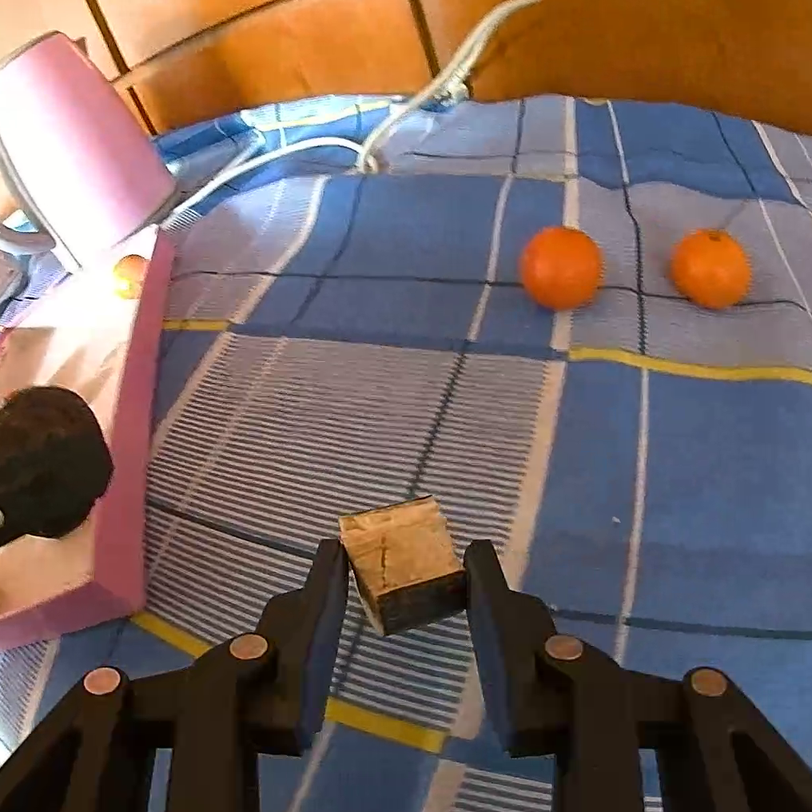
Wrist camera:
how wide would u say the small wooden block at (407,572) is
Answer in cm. 2.4
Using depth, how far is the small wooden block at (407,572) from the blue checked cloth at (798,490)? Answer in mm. 142
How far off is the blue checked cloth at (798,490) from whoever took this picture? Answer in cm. 13.3
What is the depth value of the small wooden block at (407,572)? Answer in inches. 4.3
